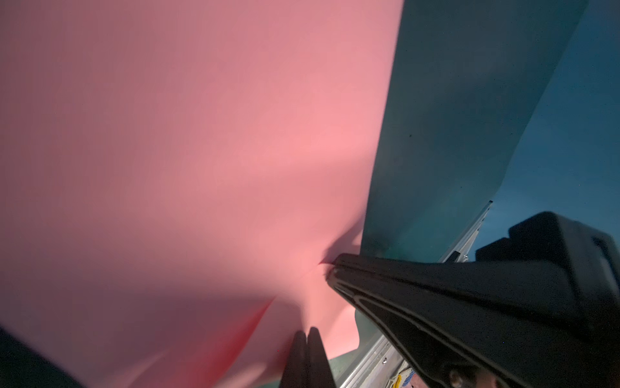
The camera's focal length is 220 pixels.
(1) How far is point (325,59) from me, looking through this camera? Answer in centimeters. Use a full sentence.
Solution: From the look of it, point (325,59) is 5.0cm from the camera.
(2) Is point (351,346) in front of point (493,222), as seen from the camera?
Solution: yes
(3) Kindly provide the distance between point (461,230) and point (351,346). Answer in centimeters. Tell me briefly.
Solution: Point (351,346) lies at a distance from point (461,230) of about 31.7cm.
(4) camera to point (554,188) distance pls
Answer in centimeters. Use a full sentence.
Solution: From the look of it, point (554,188) is 41.7cm from the camera.
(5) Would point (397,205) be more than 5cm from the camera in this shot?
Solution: yes
